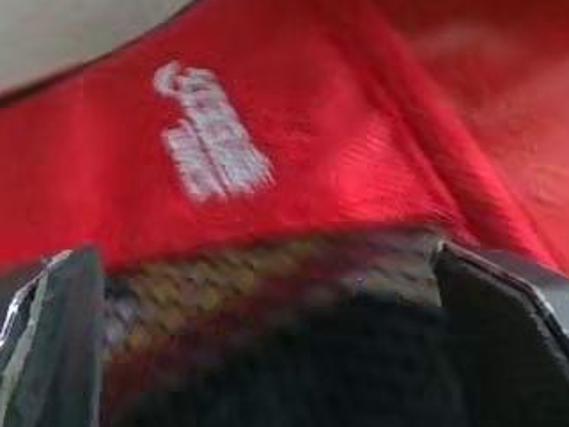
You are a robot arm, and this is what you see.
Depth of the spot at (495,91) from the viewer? 12.9 centimetres
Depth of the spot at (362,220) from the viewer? 11.9 centimetres
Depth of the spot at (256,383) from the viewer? 11.8 centimetres
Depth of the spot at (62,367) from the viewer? 7.1 centimetres
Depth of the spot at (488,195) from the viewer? 11.7 centimetres
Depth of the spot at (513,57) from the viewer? 13.2 centimetres
